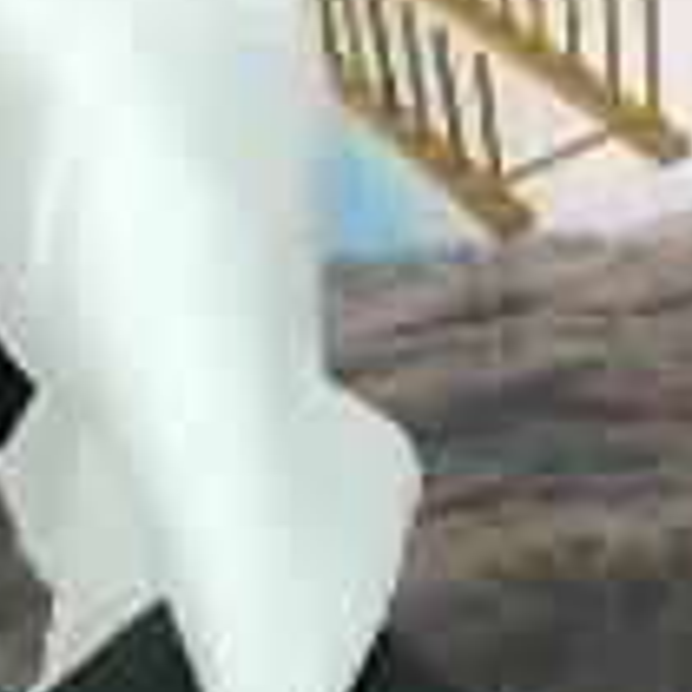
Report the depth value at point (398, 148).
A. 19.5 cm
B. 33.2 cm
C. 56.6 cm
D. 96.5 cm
D

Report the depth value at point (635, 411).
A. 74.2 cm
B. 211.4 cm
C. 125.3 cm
A

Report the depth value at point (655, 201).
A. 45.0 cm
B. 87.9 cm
B

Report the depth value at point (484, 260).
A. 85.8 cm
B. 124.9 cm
A

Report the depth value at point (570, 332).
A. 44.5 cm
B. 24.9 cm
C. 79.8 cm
C

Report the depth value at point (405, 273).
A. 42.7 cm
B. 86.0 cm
B

